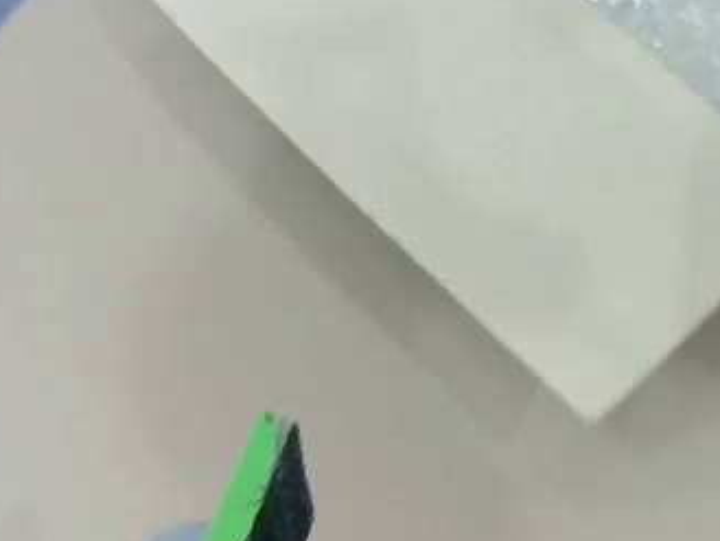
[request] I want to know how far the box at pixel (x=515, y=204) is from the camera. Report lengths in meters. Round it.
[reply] 0.31m
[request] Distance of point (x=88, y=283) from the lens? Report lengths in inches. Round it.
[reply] 17in
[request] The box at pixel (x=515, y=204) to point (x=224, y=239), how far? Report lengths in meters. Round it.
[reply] 0.16m
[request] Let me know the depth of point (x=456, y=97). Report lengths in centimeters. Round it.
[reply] 31cm
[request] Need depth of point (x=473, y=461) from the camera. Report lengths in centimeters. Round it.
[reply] 37cm
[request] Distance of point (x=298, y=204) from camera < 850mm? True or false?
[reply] True
